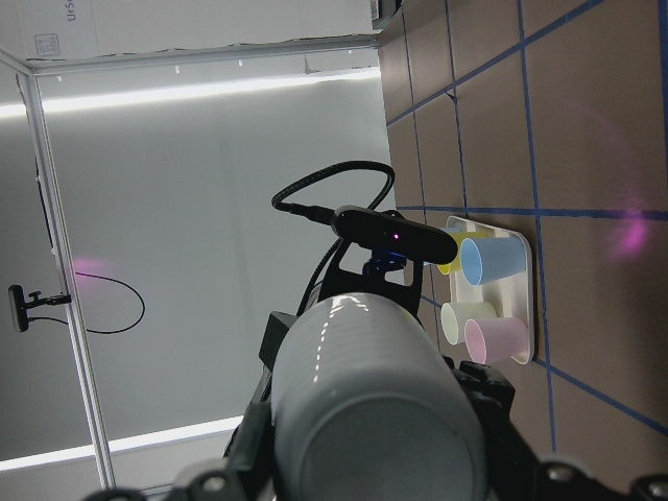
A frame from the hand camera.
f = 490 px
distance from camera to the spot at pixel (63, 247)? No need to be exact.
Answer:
~129 centimetres
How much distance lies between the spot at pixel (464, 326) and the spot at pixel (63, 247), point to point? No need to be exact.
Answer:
~106 centimetres
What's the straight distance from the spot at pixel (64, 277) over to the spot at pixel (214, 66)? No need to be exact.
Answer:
~73 centimetres
